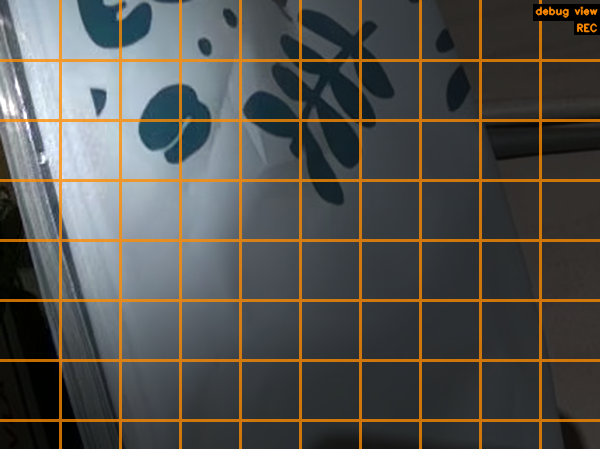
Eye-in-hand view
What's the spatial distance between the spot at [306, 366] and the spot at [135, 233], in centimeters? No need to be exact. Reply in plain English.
Going straight from the spot at [306, 366] to the spot at [135, 233] covers 3 cm.
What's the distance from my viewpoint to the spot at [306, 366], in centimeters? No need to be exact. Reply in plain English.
The z-distance from the camera to the spot at [306, 366] is 14 cm.
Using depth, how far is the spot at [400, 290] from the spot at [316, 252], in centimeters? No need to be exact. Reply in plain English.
From the spot at [400, 290] to the spot at [316, 252] it is 2 cm.
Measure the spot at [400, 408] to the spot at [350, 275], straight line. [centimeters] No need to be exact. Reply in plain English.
The distance from the spot at [400, 408] to the spot at [350, 275] is 2 cm.
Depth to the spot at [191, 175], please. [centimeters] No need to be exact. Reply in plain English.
The distance between the lens and the spot at [191, 175] is 13 cm.
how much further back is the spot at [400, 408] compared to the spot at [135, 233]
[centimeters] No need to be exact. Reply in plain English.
The additional distance from the camera to the spot at [400, 408], beyond the spot at [135, 233], is 2 cm.
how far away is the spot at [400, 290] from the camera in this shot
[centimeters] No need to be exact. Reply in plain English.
The spot at [400, 290] has a depth from the camera of 15 cm.
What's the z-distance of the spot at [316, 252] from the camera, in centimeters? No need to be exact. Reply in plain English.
The spot at [316, 252] has a depth from the camera of 15 cm.
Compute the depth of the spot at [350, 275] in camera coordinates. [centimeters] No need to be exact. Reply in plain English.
From the lens, the spot at [350, 275] is about 15 cm away.
